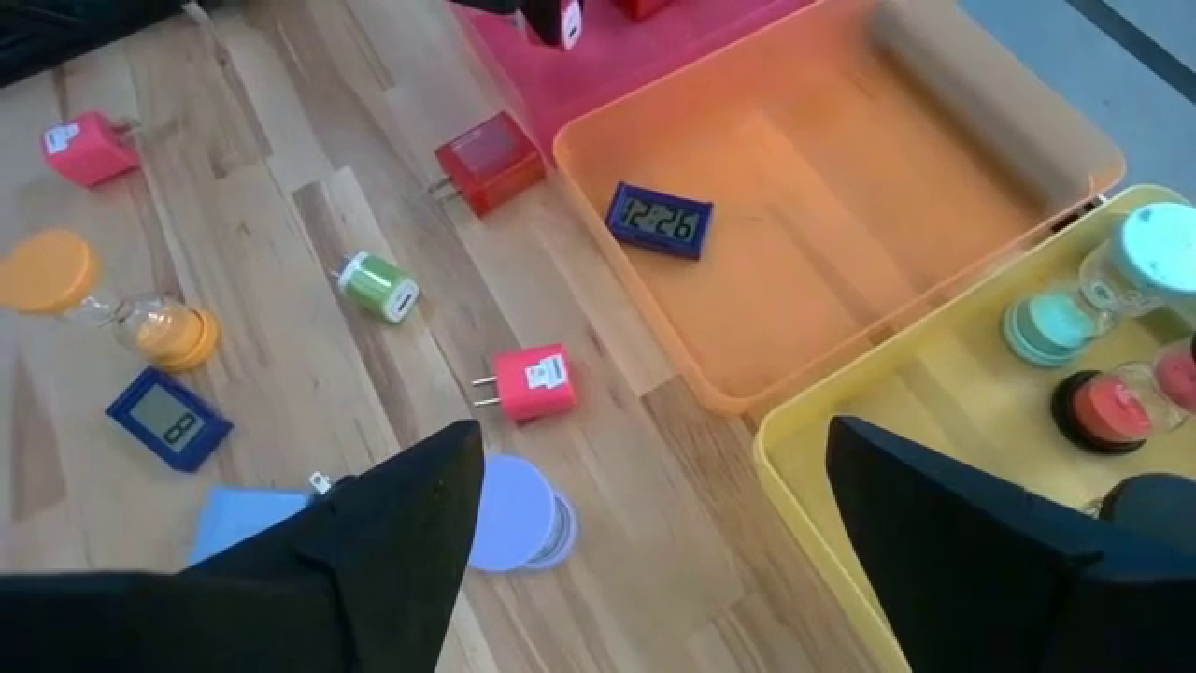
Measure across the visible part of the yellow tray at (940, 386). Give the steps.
Physical span ≈ 12.8 cm
Edge pixels: (948, 303), (1079, 506)
Span in the image = √((1079 − 948)² + (506 − 303)²) = 242 px
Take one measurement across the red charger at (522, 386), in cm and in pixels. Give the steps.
Physical span ≈ 3.8 cm
Edge pixels: (516, 352), (529, 420)
Span in the image = √((529 − 516)² + (420 − 352)²) = 69 px
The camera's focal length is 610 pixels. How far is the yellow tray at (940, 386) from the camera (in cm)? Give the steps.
Distance from the camera = focal length × physical span / span in the image = 610 × 12.8 / 242 = 32.3 cm
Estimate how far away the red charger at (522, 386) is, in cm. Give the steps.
Distance from the camera = focal length × physical span / span in the image = 610 × 3.8 / 69 = 33.6 cm
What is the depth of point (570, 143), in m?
0.349
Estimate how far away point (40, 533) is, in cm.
34.0
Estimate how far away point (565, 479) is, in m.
0.335
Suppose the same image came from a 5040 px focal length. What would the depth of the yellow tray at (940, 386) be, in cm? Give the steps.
Distance from the camera = focal length × physical span / span in the image = 5040 × 12.8 / 242 = 266.6 cm
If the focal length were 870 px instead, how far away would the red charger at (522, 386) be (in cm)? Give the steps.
Distance from the camera = focal length × physical span / span in the image = 870 × 3.8 / 69 = 47.9 cm
